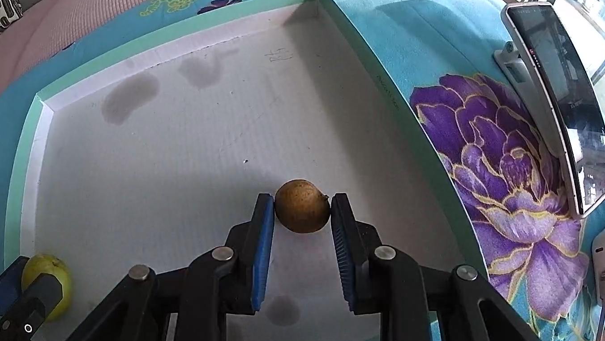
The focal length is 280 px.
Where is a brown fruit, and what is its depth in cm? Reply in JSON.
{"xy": [301, 206], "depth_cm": 11.8}
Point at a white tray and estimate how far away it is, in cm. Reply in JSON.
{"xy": [155, 147], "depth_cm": 16.8}
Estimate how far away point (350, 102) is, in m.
0.175
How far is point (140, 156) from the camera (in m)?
0.165
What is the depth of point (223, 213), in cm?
14.2
